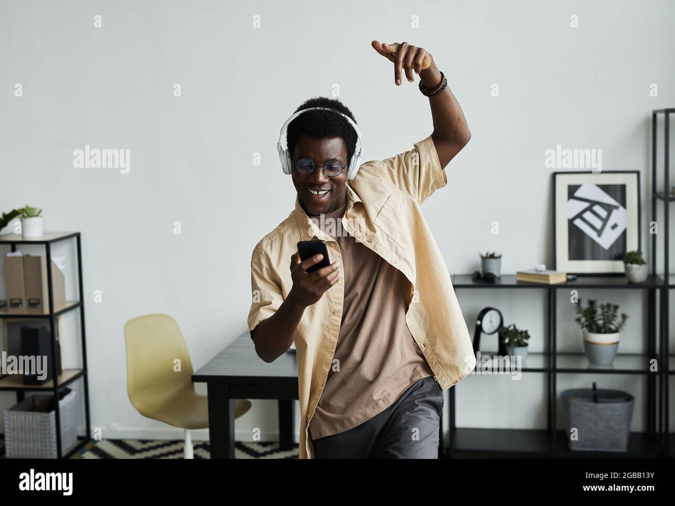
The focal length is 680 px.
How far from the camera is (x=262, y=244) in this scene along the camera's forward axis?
1381mm

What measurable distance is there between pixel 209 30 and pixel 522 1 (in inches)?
60.3

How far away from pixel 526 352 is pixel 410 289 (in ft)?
6.71

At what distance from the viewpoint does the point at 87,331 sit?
12.1ft

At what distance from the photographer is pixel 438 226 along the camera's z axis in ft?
11.2

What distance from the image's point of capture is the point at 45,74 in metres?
3.56

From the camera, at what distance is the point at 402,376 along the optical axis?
1370 mm

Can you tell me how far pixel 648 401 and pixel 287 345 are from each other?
2724 mm

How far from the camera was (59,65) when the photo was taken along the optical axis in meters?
3.55

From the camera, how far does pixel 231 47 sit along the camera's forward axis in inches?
135

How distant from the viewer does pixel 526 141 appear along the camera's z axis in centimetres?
333

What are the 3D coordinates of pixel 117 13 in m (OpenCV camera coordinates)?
(-1.12, -1.22, 3.47)

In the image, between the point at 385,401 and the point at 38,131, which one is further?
the point at 38,131

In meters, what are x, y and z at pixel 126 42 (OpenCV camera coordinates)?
(-1.08, -1.07, 3.49)

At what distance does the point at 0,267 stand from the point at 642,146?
3347 millimetres

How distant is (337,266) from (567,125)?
2.62 m

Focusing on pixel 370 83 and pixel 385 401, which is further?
pixel 370 83

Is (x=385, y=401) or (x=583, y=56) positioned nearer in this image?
(x=385, y=401)

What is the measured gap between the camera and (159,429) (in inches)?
145

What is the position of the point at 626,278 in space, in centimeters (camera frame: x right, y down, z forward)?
(137, 12, 325)

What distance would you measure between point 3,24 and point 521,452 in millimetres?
3357
